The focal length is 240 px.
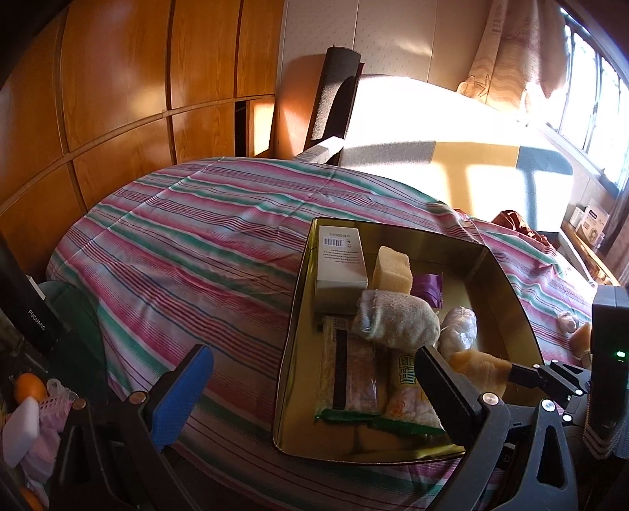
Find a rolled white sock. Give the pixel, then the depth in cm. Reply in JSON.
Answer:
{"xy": [397, 318], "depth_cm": 18.8}

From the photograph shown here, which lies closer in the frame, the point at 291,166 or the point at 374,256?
the point at 374,256

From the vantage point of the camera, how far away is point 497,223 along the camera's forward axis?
615mm

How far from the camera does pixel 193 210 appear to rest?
0.407 metres

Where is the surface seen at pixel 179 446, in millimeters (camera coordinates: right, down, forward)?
(-115, 149, 147)

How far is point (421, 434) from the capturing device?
155 millimetres

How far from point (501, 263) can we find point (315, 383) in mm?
431

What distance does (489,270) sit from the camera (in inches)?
11.61

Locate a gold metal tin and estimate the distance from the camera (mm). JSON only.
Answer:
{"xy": [511, 291], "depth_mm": 241}

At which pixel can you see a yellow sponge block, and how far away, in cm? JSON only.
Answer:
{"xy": [393, 269], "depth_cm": 22.9}

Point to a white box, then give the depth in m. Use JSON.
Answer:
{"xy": [341, 256], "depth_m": 0.258}

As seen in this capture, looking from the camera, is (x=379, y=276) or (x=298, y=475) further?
(x=379, y=276)

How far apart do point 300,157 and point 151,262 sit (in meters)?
0.563

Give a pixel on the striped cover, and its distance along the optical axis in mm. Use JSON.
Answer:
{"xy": [189, 244], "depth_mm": 335}

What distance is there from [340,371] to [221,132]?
42.07 inches

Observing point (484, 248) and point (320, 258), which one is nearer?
point (320, 258)

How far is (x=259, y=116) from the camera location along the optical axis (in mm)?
1017

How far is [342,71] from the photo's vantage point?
0.828 metres

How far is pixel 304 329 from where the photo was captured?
0.249 metres

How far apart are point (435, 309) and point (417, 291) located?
29 mm

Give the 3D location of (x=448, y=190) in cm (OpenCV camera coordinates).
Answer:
(57.4, -35.6, 86.0)

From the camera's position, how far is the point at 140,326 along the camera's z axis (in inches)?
8.76
